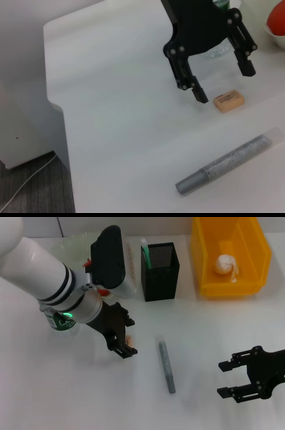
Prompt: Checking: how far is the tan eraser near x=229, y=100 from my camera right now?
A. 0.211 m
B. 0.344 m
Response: B

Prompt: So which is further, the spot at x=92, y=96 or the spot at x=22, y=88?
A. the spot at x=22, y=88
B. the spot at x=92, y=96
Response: A

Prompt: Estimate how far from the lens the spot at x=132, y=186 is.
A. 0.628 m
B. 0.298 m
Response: B

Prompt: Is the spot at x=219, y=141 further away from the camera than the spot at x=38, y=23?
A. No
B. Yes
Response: A

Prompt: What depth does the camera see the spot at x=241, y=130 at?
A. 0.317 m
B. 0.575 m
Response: A

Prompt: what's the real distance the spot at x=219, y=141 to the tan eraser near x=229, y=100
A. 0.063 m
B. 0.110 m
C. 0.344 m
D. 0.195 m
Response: A

